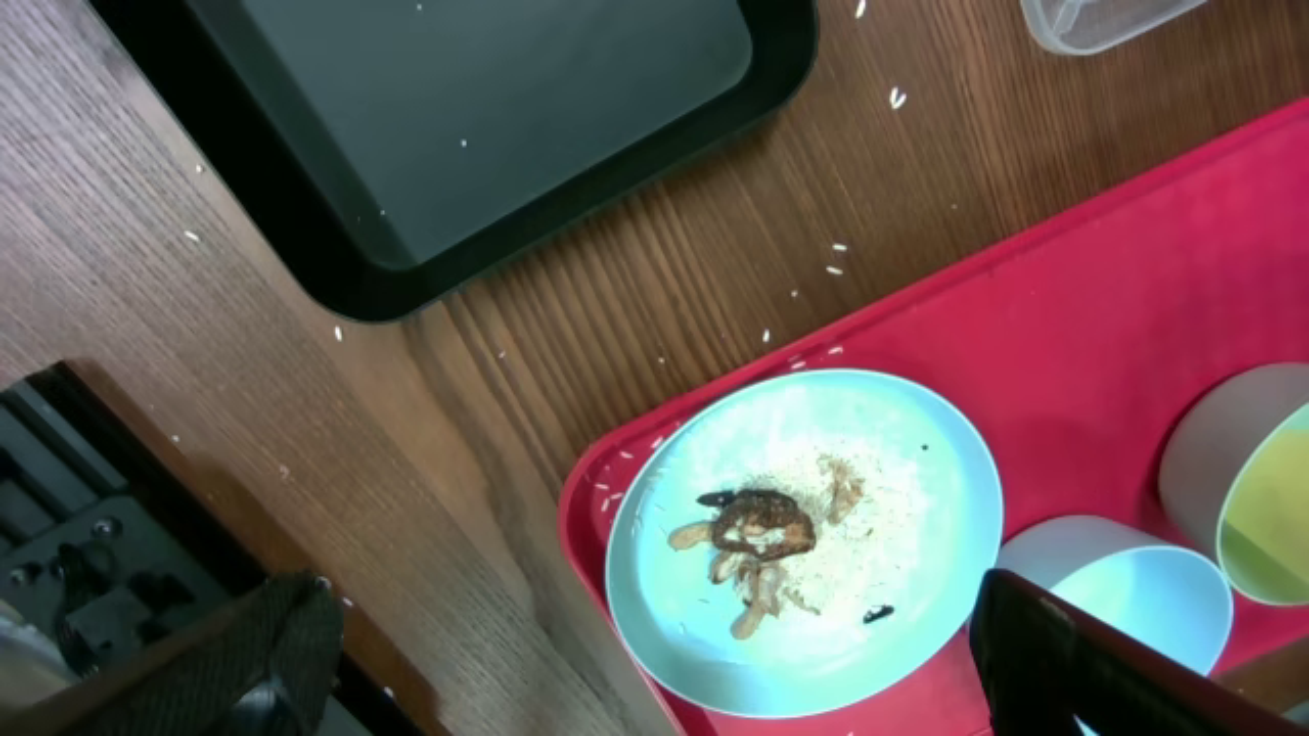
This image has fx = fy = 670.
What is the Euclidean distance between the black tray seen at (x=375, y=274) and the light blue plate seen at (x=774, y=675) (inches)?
10.5

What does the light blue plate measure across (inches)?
7.2

